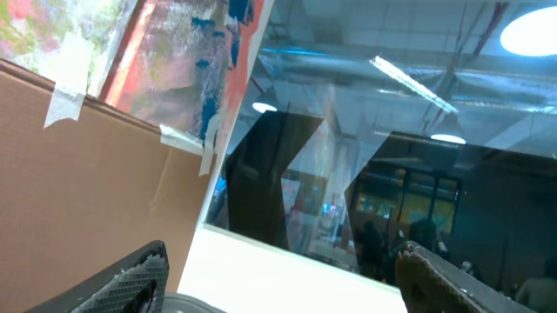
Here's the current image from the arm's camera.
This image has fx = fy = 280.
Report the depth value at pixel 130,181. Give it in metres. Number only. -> 0.618
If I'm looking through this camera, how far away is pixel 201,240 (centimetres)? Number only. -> 88.5
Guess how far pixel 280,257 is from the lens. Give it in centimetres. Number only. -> 81.1
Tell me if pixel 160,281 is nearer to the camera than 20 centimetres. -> yes
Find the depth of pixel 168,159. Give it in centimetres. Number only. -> 71.7
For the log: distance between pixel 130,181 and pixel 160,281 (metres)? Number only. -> 0.598
